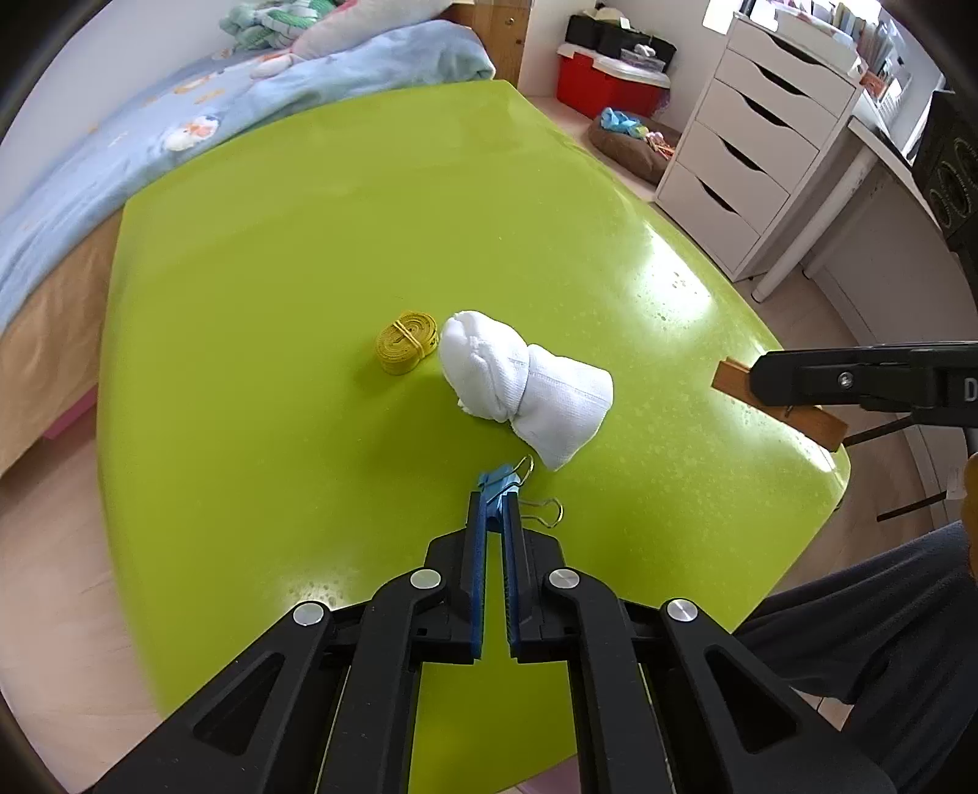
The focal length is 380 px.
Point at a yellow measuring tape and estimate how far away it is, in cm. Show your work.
Position in the image: (409, 337)
Edges: (380, 364), (433, 318)
Apparent size = √((433 - 380)² + (364 - 318)²) = 70 px
Actual size ≈ 3.1 cm
Depth = focal length × actual size / apparent size = 380 × 3.1 / 70 = 16.8 cm
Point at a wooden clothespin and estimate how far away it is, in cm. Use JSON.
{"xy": [731, 378], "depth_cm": 12.5}
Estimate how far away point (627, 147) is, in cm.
94.9
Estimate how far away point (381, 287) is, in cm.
18.7
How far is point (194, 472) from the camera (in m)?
0.133
